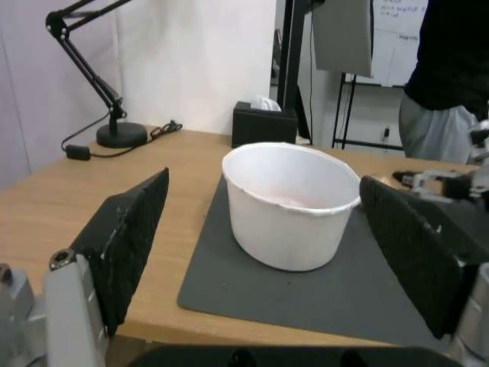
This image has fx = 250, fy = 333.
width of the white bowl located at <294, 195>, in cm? About 17.4 centimetres
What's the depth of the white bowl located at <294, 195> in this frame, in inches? About 19.9 inches
